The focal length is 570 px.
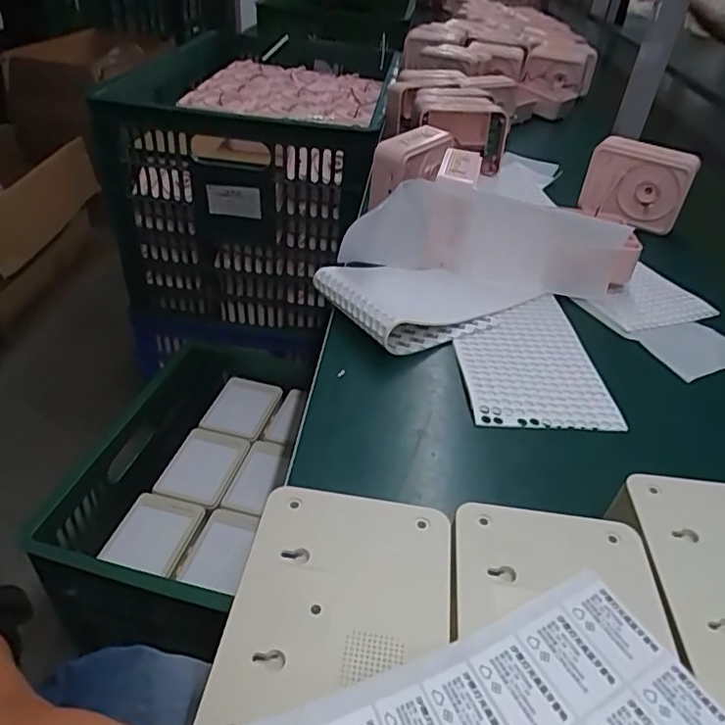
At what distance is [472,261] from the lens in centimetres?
61.4

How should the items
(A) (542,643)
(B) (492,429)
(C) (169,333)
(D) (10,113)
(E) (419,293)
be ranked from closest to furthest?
(A) (542,643) → (B) (492,429) → (E) (419,293) → (C) (169,333) → (D) (10,113)

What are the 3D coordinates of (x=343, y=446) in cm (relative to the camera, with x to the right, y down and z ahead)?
(-1.5, 6.4, 44.0)

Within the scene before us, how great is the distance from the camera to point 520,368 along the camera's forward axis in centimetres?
50.7

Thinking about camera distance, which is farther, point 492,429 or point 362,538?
point 492,429

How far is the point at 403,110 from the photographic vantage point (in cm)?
87.7

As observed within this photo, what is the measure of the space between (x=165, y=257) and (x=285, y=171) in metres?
0.28

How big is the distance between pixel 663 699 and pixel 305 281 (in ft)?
2.77

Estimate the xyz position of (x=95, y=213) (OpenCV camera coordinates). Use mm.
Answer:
(-788, -441, 1696)

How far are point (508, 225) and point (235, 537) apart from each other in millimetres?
539

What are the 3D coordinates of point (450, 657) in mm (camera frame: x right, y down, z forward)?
(38, 129, 250)

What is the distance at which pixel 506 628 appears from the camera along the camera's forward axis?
0.27 metres

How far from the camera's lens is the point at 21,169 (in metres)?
1.62

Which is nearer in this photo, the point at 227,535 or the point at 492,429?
the point at 492,429

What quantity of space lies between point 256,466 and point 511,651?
2.186 feet

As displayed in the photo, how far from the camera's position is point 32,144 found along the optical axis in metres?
1.62

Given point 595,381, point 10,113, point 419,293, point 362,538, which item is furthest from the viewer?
point 10,113

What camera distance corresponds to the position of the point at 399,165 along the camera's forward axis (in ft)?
2.17

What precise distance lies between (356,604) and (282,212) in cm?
75.9

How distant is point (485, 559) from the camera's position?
0.981 feet

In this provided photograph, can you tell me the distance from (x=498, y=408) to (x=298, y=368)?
597 millimetres

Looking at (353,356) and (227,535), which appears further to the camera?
(227,535)

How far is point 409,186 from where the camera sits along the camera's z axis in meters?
0.57
